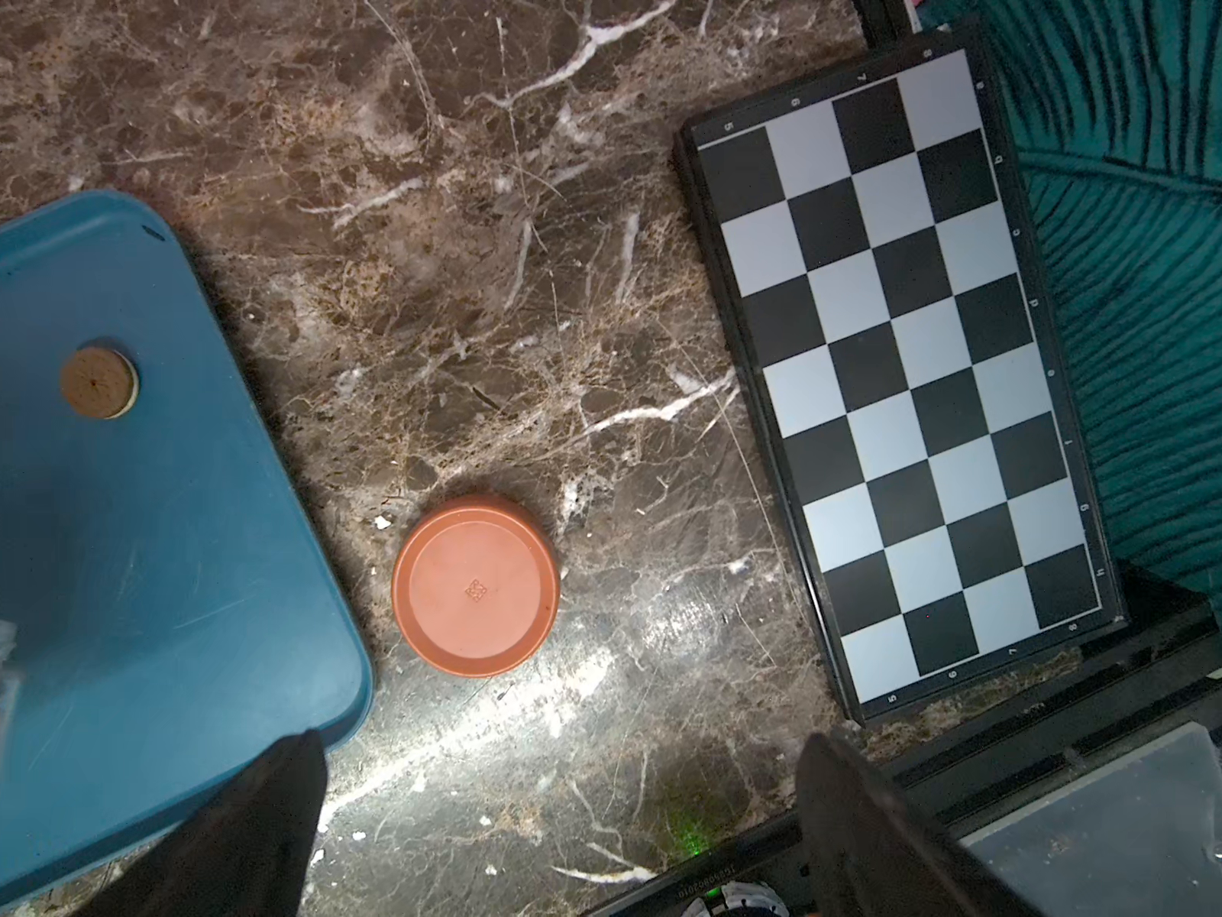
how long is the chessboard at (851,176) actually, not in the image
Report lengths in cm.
27.2 centimeters
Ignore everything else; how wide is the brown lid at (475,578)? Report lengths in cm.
7.9 centimeters
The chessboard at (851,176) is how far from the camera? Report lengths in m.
0.231 meters
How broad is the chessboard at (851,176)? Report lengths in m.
0.143 meters
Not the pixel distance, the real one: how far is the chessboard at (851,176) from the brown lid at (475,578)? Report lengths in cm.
24.4 centimeters
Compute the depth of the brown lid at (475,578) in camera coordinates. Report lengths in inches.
9.7 inches
